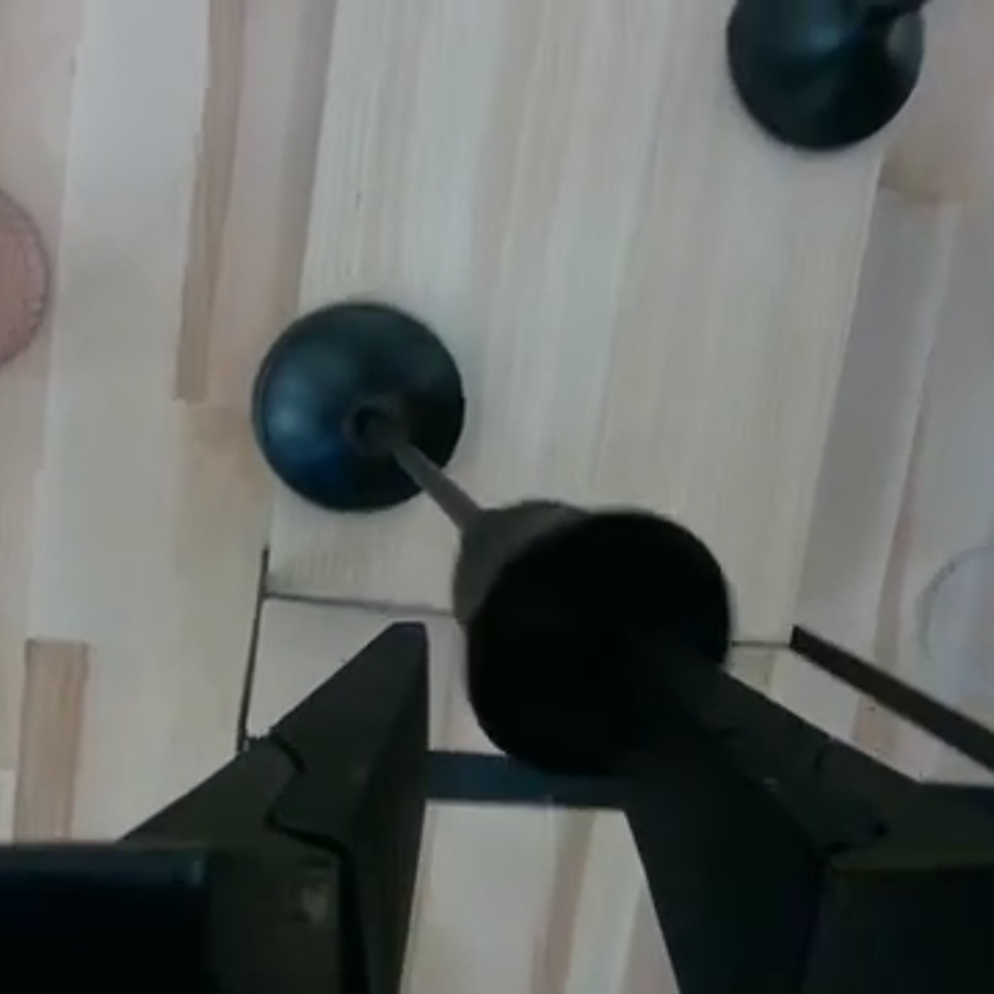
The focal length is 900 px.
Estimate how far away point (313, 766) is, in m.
0.069
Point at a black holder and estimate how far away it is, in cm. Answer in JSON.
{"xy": [824, 53], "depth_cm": 30.5}
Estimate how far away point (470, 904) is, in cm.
39.9
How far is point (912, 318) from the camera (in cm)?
38.9
